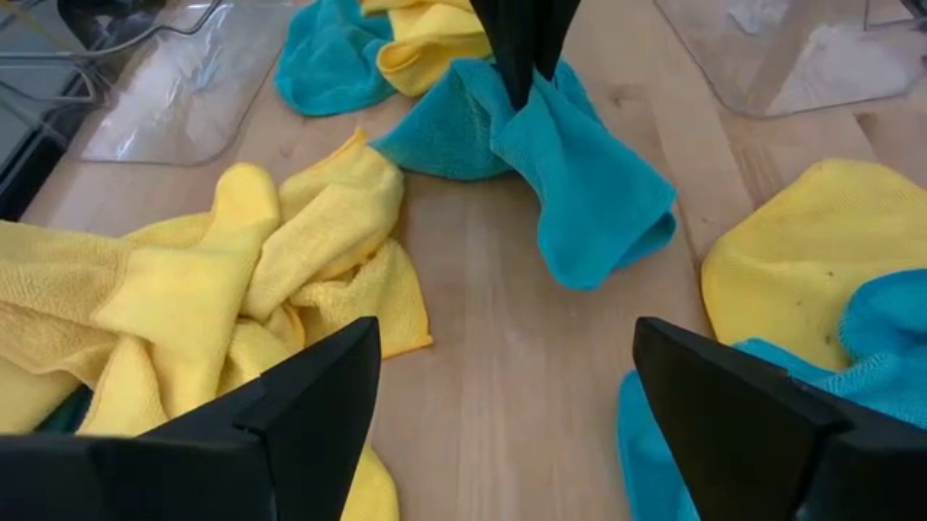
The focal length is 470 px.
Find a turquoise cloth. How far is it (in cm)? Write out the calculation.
Position in the image: (465, 139)
Opposite edges: (438, 83), (663, 246)
Span in the image = √((663 − 438)² + (246 − 83)²) = 278 px
True span ≈ 16.5 cm
Depth = focal length × true span ÷ span in the image = 470 × 16.5 ÷ 278 = 27.9 cm
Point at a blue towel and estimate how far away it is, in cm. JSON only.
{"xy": [884, 324], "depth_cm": 22.2}
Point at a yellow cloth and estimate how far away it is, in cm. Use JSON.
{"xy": [835, 233], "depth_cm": 28.3}
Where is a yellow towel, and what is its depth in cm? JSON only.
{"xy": [439, 35], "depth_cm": 34.1}
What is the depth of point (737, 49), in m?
0.386
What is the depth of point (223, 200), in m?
0.319
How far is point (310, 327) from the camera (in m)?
0.263
